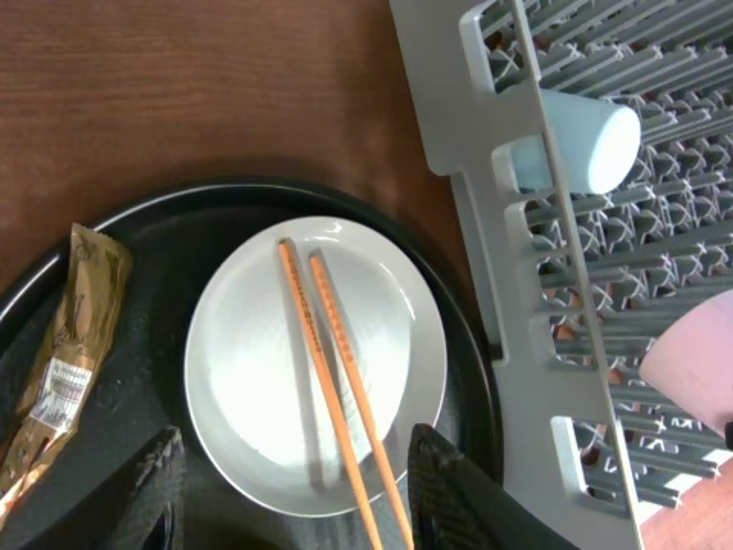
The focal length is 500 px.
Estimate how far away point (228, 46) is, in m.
0.337
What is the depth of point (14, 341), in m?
0.256
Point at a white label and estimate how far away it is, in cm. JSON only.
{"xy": [66, 376], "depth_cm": 23.9}
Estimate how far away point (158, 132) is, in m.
0.309
